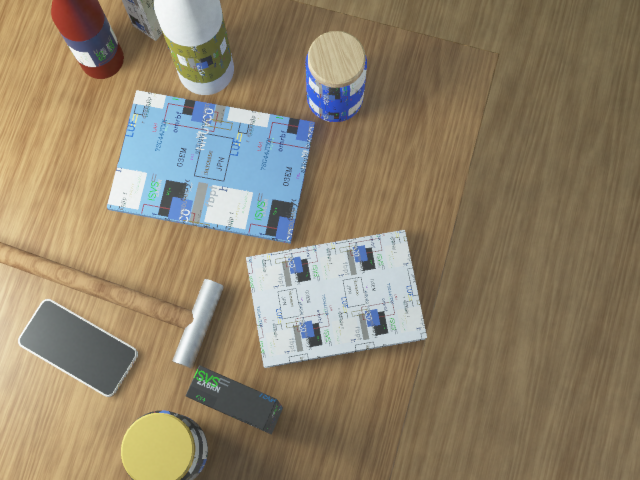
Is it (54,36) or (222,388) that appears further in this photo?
(54,36)

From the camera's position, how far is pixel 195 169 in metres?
1.198

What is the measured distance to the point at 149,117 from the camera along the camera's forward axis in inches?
47.84

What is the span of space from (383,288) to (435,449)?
0.899 metres

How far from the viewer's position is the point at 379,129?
1222 mm

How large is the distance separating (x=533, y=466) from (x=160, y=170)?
3.774 feet

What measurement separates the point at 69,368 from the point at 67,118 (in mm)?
336

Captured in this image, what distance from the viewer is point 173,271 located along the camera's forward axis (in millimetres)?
1177

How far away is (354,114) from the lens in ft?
3.997

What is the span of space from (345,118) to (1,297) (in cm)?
50.3

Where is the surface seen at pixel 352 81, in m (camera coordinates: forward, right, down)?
(1.108, 0.040, -0.193)

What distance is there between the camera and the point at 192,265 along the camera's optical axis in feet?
3.868

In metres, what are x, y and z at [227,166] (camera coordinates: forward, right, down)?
(1.199, -0.122, -0.097)

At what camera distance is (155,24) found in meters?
1.219

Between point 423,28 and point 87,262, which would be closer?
point 87,262

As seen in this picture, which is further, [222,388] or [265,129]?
[265,129]

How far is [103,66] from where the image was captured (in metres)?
1.205
